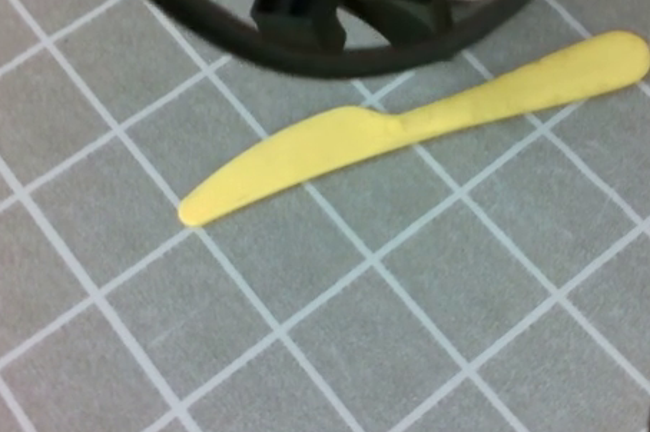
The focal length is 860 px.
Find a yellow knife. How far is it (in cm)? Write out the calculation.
Position in the image: (338, 138)
Edge pixels: (193, 191), (646, 43)
Size in pixels = √((646 − 193)² + (191 − 43)²) = 477 px
Actual size ≈ 17.3 cm
Distance = focal length × actual size / size in pixels = 860 × 17.3 / 477 = 31.2 cm
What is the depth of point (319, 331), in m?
0.29
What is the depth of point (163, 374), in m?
0.28
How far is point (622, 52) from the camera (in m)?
0.32
